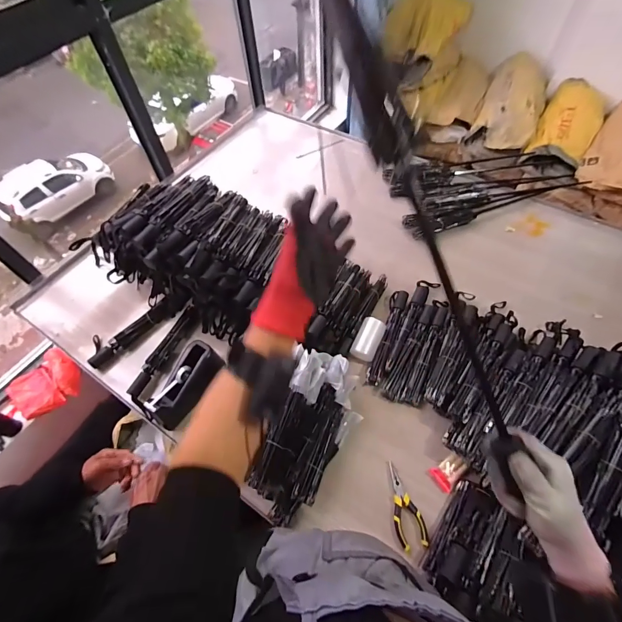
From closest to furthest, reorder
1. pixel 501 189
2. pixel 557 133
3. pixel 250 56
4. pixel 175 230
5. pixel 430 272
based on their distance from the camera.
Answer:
pixel 175 230, pixel 430 272, pixel 501 189, pixel 250 56, pixel 557 133

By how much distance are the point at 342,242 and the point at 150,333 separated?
0.714 meters

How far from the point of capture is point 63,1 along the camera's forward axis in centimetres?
95.8

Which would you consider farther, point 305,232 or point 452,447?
point 452,447

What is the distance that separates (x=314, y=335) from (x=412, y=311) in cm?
29.3

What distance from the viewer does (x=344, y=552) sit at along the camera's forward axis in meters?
0.446

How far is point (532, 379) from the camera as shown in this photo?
0.750 metres

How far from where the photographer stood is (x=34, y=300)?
1046 millimetres

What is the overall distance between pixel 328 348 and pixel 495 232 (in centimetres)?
65.1

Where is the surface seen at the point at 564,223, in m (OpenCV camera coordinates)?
(0.810, -0.278, 1.125)

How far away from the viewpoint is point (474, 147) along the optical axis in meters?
1.960

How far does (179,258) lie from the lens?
784mm

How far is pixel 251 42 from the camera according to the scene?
1519 millimetres

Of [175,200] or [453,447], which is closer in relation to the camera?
[453,447]

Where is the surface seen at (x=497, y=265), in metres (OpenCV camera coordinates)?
(0.538, -0.132, 1.017)

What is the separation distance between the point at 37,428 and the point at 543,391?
1.592m

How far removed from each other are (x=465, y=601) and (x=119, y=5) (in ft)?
5.717

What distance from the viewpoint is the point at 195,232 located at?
0.828m

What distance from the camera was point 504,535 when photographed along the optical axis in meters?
0.633

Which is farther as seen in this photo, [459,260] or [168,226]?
[459,260]

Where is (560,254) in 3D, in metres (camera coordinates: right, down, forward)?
(0.768, -0.174, 1.085)

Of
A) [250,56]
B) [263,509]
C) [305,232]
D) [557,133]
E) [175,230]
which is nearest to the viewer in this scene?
[305,232]

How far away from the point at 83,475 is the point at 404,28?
2.463m
